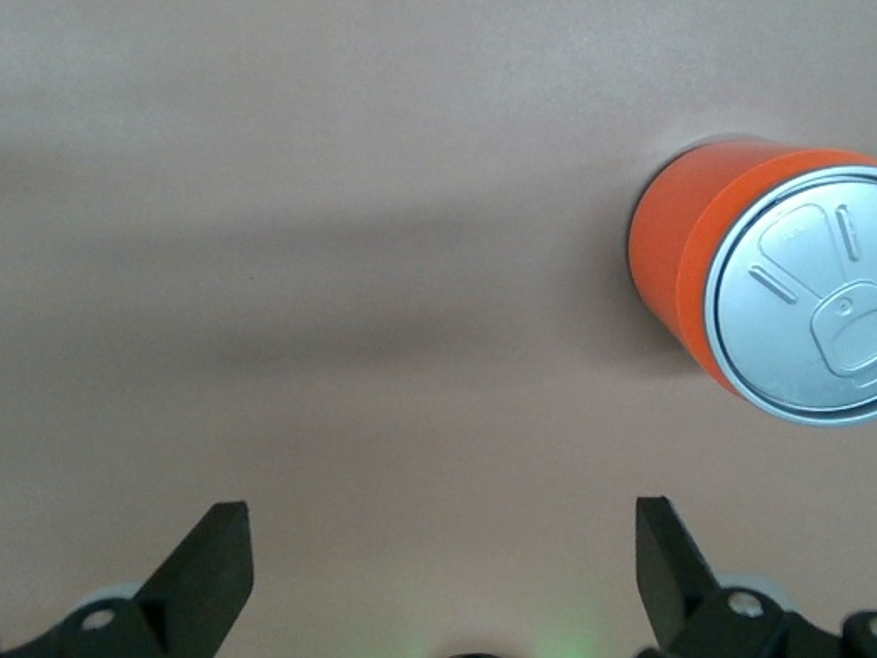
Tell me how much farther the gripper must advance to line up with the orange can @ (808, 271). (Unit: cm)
23.3 cm ahead.
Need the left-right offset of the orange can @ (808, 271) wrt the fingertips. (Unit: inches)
Should be 8.2 in to the right.
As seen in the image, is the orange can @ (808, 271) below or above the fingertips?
The orange can @ (808, 271) appears above the fingertips in the image.
